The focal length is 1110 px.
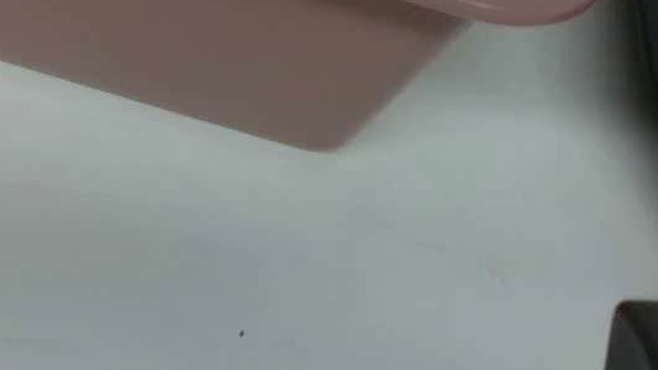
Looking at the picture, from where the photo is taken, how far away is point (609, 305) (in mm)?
300

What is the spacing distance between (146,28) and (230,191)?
0.162 feet

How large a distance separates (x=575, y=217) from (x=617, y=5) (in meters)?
0.110

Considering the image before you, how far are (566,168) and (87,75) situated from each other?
0.141 m

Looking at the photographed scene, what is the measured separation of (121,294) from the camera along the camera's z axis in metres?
0.253

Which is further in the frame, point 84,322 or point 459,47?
point 459,47

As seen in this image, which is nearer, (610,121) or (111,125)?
(111,125)

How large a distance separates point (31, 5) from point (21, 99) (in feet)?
0.104

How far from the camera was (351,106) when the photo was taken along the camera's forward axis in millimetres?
274

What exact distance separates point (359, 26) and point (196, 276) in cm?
7.1

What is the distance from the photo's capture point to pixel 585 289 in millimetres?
300

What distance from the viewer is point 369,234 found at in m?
0.288

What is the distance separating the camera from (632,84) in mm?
366

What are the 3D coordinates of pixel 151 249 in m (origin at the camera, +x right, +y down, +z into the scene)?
(-0.042, 0.015, 0.263)

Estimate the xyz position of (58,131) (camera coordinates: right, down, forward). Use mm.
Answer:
(-68, -13, 277)

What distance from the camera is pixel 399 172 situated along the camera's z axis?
307 millimetres

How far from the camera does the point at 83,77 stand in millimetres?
284

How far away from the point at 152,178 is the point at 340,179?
0.051 m

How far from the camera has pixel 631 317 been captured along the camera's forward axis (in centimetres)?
11.4

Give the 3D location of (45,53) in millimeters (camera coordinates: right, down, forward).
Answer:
(-71, -33, 276)
